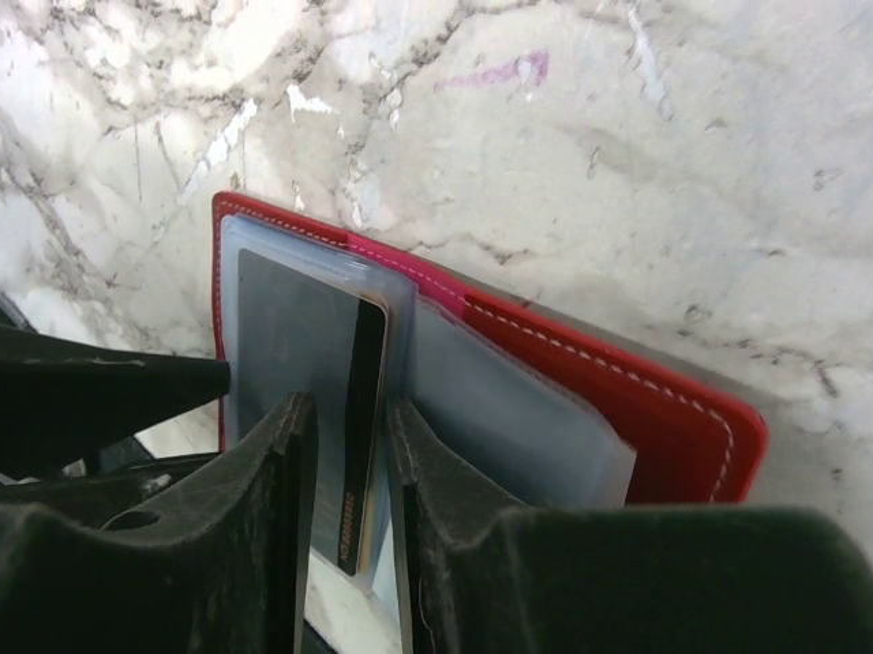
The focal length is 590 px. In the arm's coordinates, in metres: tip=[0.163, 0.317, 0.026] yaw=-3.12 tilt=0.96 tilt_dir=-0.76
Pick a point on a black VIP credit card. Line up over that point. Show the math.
Black VIP credit card: pixel (313, 327)
Spot straight below the gripper: (364, 399)
Offset right in the image ≈ -0.018 m
Offset up in the image ≈ 0.016 m
Image right, in the arm's axes = (cos(yaw), sin(yaw)) = (cos(-3.12), sin(-3.12)) = (-1.000, -0.022)
Image up, in the arm's axes = (-sin(yaw), cos(yaw)) = (0.022, -1.000)
Move = offset right * image right + offset up * image up = -0.018 * (-1.000, -0.022) + 0.016 * (0.022, -1.000) = (0.018, -0.016) m
New position = tip + move = (0.163, 0.317) + (0.018, -0.016) = (0.181, 0.301) m
Distance to move = sqrt(0.018^2 + (-0.016)^2) = 0.024 m
Already lined up (within 0.02 m)? 0.024 >= 0.02, so no
